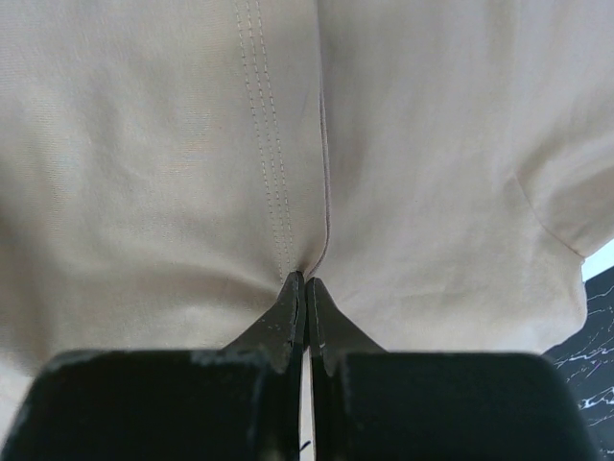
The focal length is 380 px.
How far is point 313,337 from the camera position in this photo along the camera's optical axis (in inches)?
3.46

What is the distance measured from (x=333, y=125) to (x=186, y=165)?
0.059 metres

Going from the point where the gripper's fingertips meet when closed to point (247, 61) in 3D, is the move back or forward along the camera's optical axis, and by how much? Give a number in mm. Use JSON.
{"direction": "back", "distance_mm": 18}

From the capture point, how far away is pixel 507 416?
0.100 feet

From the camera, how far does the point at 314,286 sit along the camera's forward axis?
0.412 ft

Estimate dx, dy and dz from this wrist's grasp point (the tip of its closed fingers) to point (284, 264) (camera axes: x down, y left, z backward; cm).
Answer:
(-0.6, 1.0, -1.6)

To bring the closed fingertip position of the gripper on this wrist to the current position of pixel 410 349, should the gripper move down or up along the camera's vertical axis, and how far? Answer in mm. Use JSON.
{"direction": "down", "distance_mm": 45}

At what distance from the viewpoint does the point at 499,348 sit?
21.0 centimetres

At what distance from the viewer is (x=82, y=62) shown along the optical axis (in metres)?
0.120

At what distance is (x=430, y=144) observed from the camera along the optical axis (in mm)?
166

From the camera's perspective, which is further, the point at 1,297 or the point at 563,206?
the point at 563,206

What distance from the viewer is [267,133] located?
5.67 inches

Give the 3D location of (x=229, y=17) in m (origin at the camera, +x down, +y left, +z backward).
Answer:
(-0.072, 0.027, -0.124)

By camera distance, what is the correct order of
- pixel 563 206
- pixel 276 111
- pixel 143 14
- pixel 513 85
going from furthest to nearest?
pixel 563 206 > pixel 513 85 > pixel 276 111 > pixel 143 14

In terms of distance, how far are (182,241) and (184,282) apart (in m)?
0.019

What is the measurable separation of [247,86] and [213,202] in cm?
4.5

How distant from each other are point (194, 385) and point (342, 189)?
13.7cm

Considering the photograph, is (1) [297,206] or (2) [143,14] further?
(1) [297,206]

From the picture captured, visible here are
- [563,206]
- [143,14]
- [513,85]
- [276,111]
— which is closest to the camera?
[143,14]

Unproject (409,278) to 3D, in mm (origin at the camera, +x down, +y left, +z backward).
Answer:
(23, -51, -196)

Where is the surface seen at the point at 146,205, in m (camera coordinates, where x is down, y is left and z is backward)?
(-0.011, 0.062, -0.142)

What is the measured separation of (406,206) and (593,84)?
4.10 inches

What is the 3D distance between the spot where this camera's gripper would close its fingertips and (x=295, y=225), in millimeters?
27

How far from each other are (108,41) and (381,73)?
0.096 m

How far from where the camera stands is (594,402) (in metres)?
0.346

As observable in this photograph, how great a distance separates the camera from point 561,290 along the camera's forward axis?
19.2 cm

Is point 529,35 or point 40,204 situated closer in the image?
point 40,204
